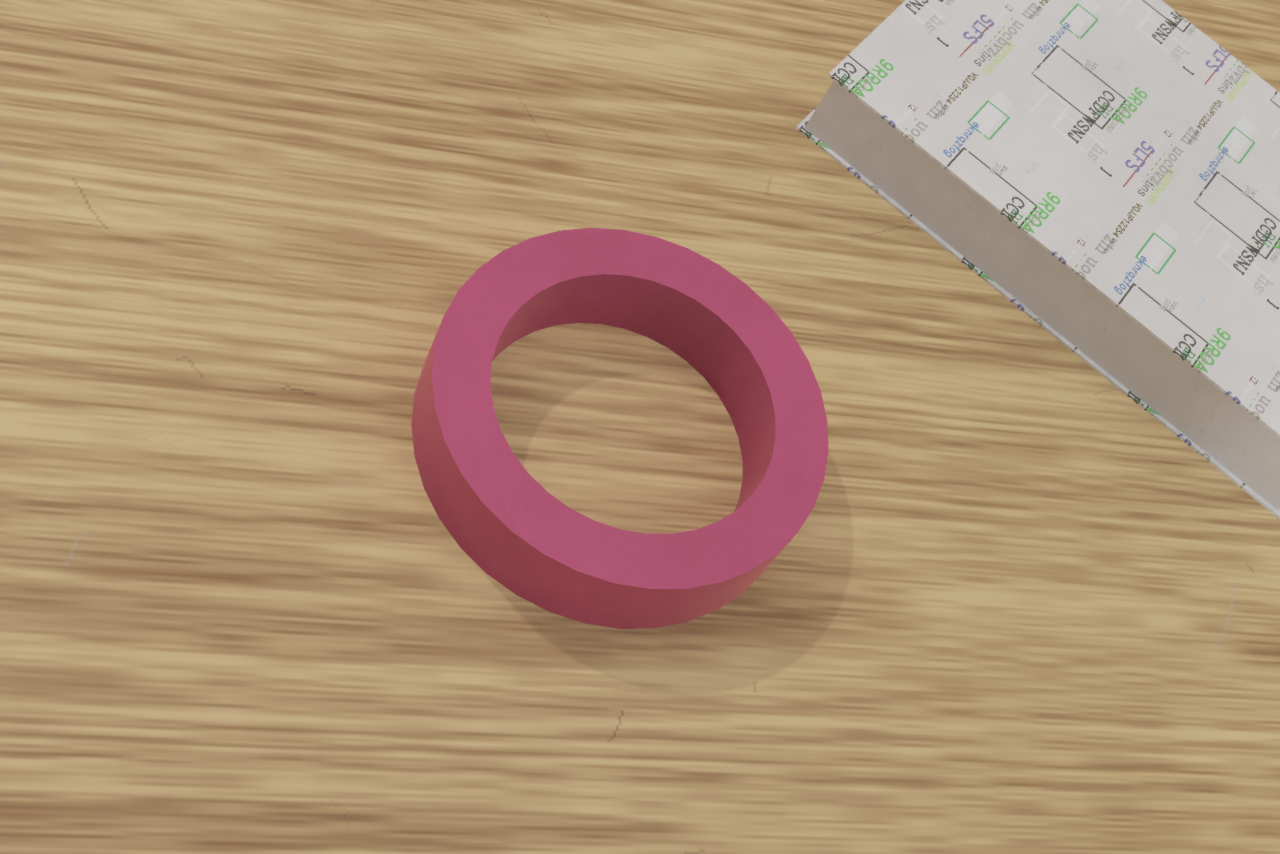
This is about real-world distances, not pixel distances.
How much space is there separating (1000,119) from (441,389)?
0.209 m

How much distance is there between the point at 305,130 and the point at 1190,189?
0.887 ft

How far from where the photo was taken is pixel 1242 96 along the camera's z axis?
592 mm

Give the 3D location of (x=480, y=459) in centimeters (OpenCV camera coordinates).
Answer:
(-3.8, 0.8, 43.6)

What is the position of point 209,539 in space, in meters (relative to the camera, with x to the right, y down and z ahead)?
(-0.102, 0.027, 0.430)

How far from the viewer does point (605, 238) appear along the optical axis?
18.98 inches

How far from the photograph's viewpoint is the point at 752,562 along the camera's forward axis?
446mm

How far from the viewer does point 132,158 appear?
0.476 meters

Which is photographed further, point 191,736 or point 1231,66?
point 1231,66

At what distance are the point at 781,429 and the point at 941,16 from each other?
171 mm

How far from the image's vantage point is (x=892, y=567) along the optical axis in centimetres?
48.8

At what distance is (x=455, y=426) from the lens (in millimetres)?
439

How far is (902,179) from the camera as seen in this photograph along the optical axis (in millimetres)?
548

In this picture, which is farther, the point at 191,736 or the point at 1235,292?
the point at 1235,292

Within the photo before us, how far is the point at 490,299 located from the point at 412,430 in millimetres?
39

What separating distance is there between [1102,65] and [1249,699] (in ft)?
0.676

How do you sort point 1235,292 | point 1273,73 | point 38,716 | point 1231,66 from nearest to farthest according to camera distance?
point 38,716
point 1235,292
point 1231,66
point 1273,73

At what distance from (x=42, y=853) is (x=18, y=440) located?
10.0 cm

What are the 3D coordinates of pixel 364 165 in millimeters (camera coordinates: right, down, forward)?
(-76, -72, 499)

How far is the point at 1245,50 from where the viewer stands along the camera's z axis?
2.126 ft

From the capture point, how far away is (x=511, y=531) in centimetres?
42.9

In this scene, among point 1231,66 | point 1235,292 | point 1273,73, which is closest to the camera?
point 1235,292

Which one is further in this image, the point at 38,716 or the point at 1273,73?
the point at 1273,73
